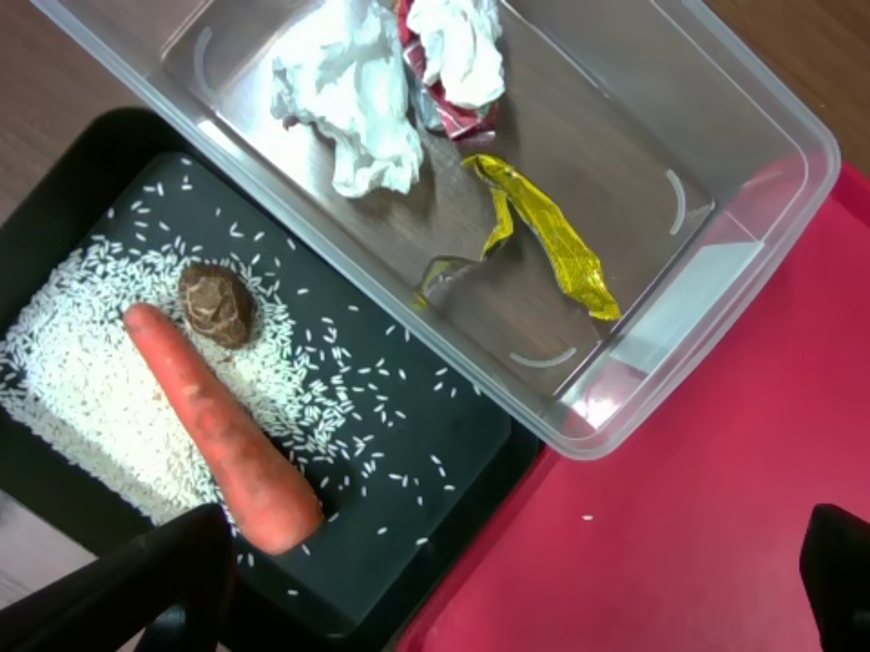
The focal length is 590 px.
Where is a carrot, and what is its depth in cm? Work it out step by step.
Pixel: (270, 497)
Endpoints: (140, 305), (298, 543)
Apparent size = √((298 - 140)² + (543 - 305)²) = 286 px
Actual size ≈ 14.8 cm
Depth = focal length × actual size / apparent size = 590 × 14.8 / 286 = 30.5 cm
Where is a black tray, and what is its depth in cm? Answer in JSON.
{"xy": [129, 151], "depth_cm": 30.1}
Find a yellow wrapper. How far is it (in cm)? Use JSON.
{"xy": [515, 192], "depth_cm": 29.7}
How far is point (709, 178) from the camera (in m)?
0.34
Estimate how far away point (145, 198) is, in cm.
31.7
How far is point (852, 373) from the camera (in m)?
0.36
